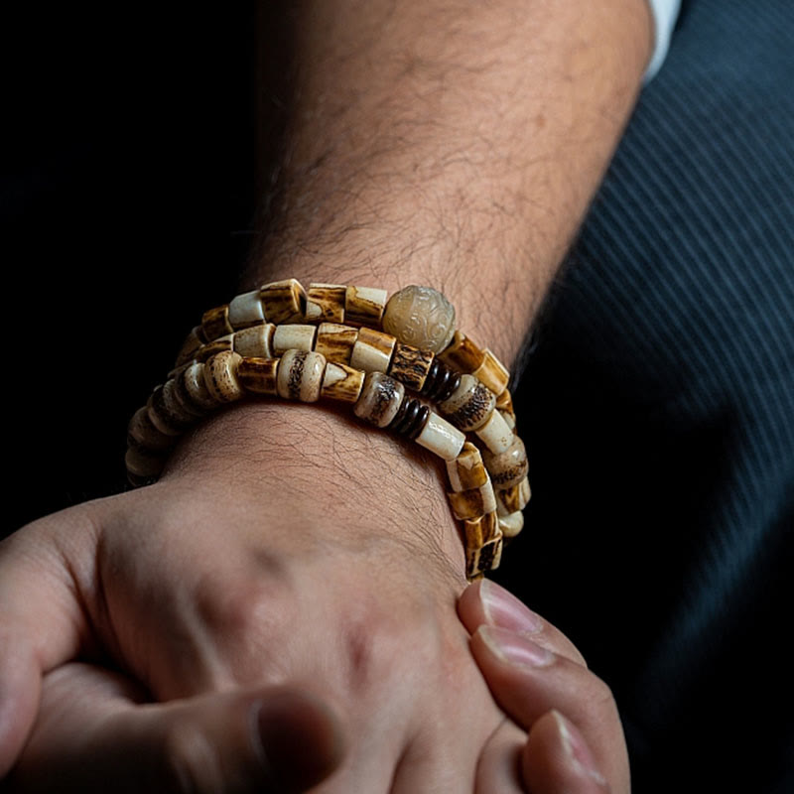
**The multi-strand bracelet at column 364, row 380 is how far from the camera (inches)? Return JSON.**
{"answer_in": 11.6}

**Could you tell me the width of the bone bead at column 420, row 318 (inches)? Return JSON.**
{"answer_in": 0.6}

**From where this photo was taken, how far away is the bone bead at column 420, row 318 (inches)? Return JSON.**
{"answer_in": 11.9}

